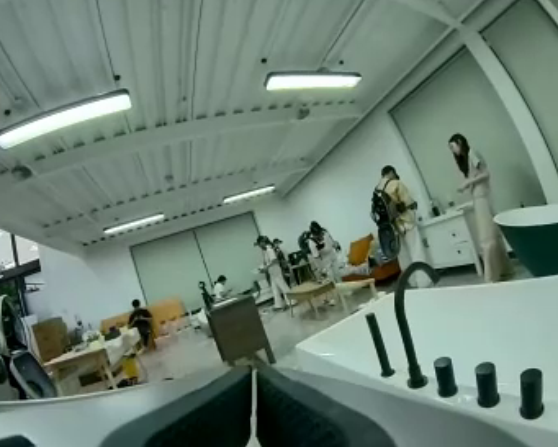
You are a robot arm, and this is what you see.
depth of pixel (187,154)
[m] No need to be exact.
3.4 meters
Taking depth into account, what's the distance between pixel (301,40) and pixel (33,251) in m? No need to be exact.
6.5 meters
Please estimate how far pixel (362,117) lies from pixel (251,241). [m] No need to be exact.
3.3 meters
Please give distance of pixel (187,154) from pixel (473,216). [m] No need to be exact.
3.9 meters
